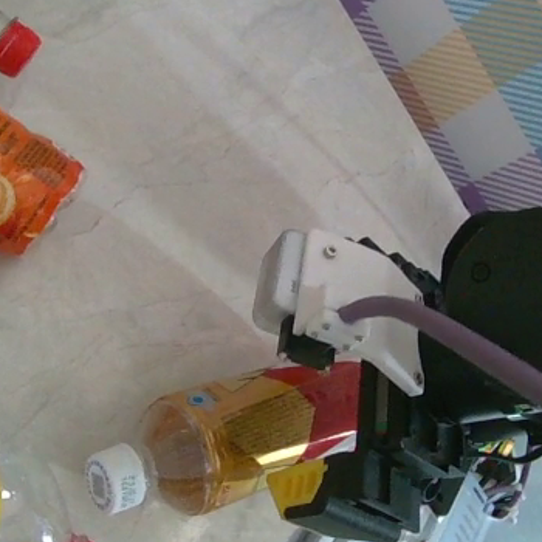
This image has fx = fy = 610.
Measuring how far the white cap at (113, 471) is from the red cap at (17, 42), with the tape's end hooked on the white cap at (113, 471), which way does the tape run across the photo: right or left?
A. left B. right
A

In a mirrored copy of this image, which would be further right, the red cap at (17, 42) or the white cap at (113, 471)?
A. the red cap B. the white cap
A

